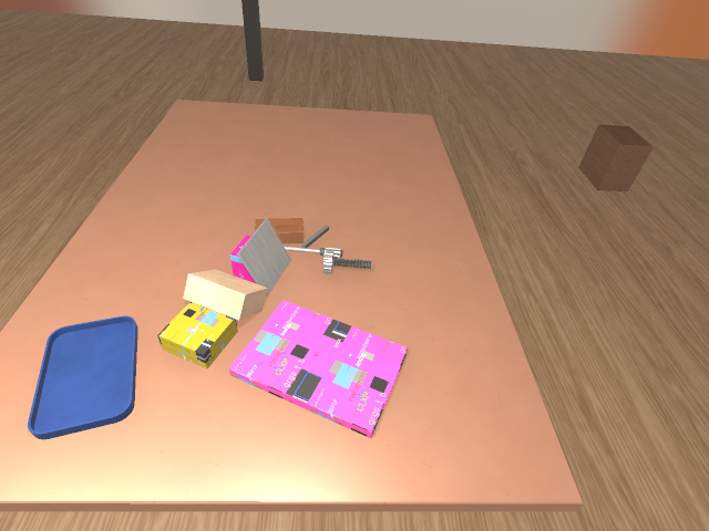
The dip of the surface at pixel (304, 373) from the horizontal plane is 0°.
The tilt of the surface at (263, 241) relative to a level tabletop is 62°.
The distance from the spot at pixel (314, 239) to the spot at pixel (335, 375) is 340 millimetres.
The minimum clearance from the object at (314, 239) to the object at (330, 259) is 58 millimetres.
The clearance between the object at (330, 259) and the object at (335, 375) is 97 millimetres.
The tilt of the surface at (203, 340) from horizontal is 0°.
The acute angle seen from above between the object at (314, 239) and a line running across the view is 57°.
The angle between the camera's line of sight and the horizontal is 42°.
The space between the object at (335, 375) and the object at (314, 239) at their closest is 163 millimetres.
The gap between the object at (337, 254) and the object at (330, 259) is 14 millimetres.
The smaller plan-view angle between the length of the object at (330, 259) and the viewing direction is 90°.
